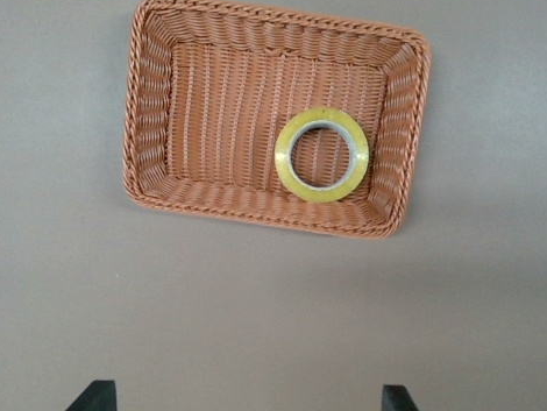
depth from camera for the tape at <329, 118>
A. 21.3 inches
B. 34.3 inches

A

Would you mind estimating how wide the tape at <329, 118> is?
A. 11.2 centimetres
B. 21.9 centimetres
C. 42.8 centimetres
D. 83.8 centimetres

A

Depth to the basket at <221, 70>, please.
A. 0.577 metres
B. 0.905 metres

A

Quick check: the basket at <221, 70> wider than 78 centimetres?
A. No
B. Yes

A

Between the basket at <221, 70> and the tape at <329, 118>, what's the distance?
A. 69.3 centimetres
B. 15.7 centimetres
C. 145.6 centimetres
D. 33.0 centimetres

B

